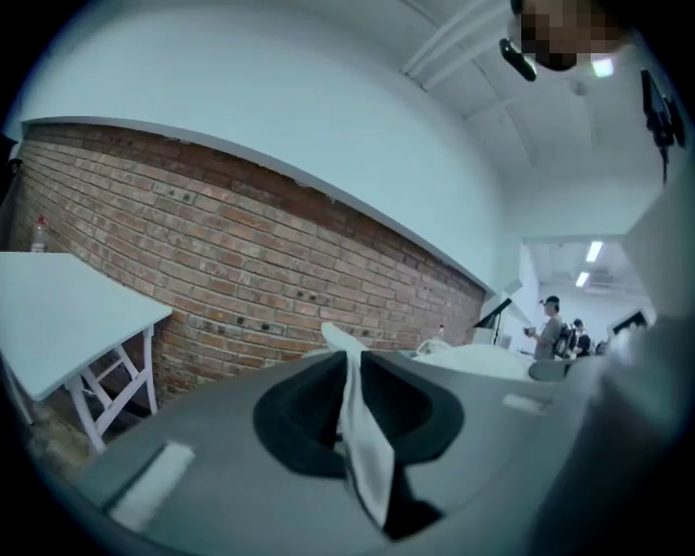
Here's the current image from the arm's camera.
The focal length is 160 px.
Q: which one closer to camera, the spot at [392, 125] or the spot at [495, 306]?
A: the spot at [392, 125]
Q: So how far is the spot at [392, 125] from the spot at [425, 187]?
A: 0.40 m
Q: What's the 3D distance the spot at [484, 310] to the spot at [495, 306]?
A: 0.13 m
Q: Give me the difference in range between the spot at [484, 310] and the spot at [268, 133], the first being farther.
A: 1.10 m
Q: Which of the spot at [425, 187] or the spot at [267, 229] is the shorter distance from the camera?
A: the spot at [267, 229]
Q: How far back from the lens is the spot at [380, 123]?
A: 0.68 m
